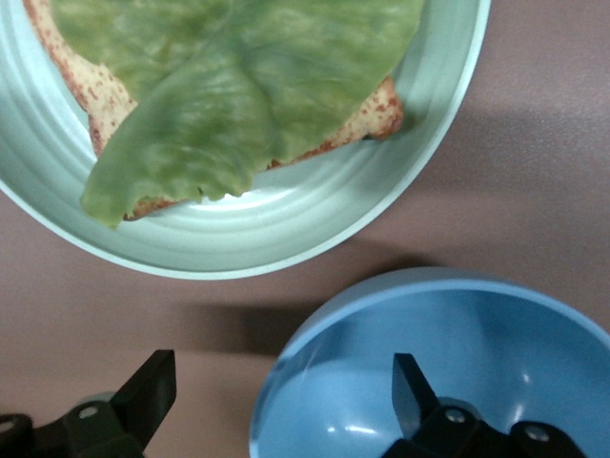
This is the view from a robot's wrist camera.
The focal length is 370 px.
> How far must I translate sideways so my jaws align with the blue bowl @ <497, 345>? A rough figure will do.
Right by 97 millimeters
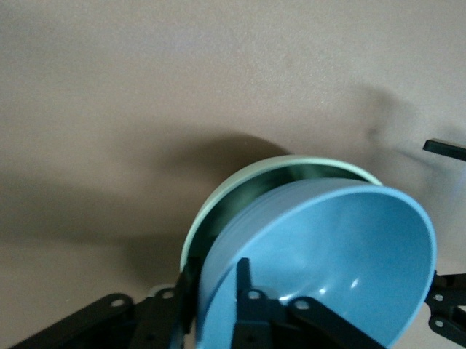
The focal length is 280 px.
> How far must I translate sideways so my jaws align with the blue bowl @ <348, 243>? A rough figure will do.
Right by 88 millimeters
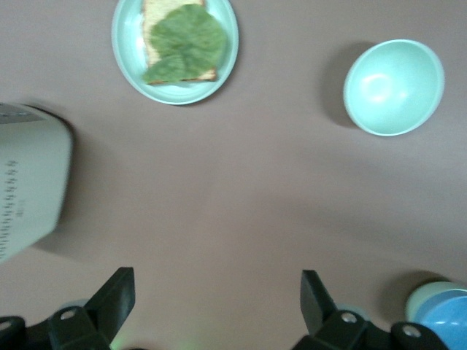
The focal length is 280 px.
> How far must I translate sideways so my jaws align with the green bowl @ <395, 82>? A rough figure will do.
Right by 263 millimeters
